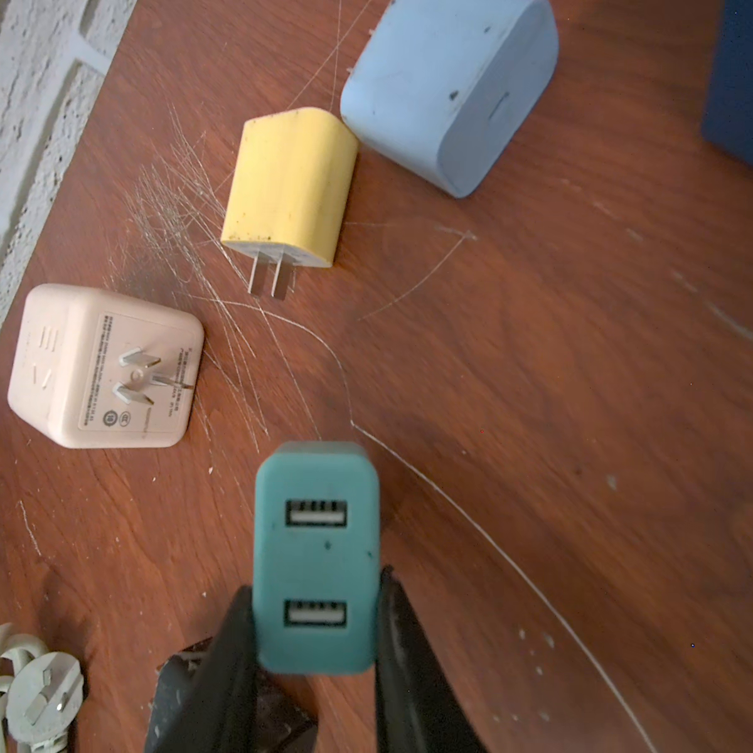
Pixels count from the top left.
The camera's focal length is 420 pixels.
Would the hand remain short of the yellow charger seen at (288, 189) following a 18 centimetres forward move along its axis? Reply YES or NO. NO
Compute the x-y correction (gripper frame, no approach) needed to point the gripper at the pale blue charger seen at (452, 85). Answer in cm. Right: 3 centimetres; up: 10 centimetres
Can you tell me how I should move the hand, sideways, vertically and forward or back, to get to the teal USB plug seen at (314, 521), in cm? Left: 0 centimetres; up: 3 centimetres; back: 0 centimetres
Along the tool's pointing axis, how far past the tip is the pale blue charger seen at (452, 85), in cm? 6 centimetres
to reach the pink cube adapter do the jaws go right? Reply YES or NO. NO
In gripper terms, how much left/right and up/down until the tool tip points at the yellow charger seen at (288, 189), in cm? Left: 1 centimetre; up: 8 centimetres
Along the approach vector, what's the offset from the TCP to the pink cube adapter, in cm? 8 centimetres
